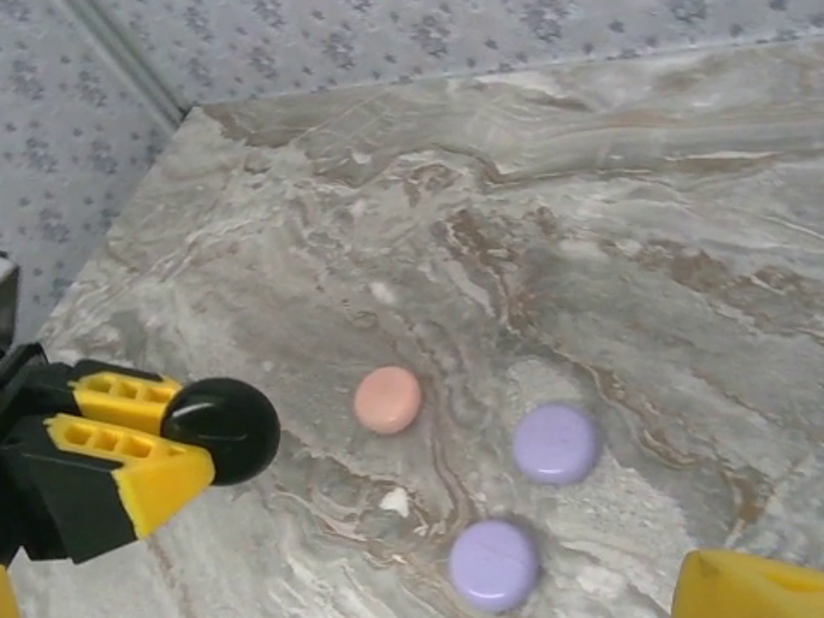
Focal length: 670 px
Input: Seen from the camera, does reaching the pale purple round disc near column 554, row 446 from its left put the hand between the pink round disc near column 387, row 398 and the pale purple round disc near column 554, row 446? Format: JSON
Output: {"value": "yes"}
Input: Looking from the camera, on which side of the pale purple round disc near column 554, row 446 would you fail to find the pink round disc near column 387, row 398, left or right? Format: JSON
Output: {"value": "right"}
